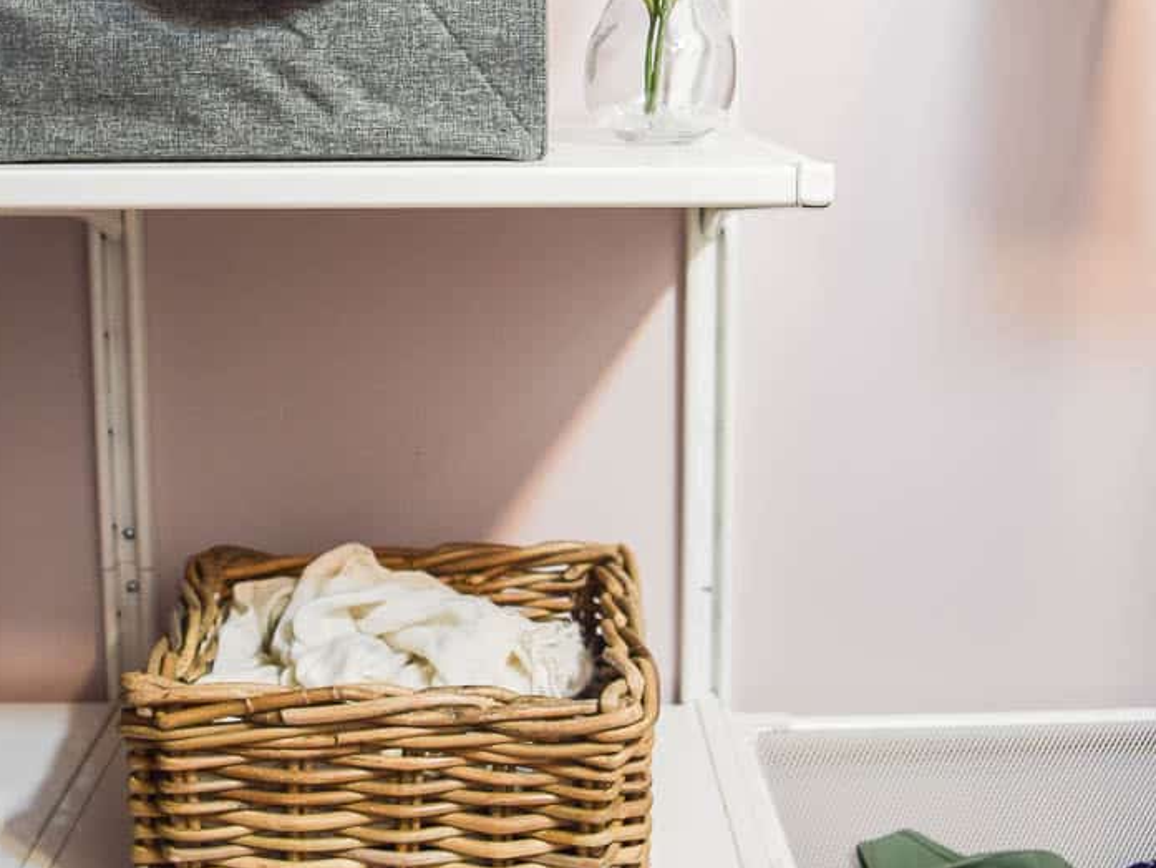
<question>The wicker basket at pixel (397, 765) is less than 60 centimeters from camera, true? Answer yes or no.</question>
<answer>no</answer>
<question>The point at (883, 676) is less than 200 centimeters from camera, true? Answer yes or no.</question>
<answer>yes</answer>
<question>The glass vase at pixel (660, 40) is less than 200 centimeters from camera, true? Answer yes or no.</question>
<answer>yes</answer>
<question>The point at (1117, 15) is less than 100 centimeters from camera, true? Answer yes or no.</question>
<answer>no</answer>
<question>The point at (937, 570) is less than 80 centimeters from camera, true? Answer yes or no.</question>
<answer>no</answer>
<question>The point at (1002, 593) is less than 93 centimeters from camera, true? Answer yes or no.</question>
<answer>no</answer>
